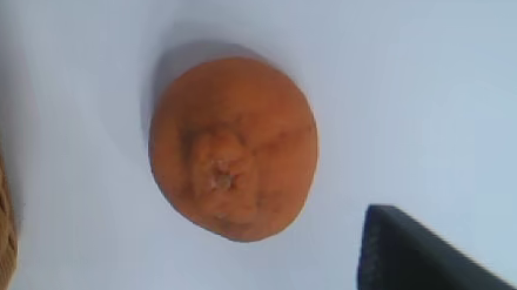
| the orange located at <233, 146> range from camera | 26 centimeters |
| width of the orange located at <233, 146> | 8 centimeters |
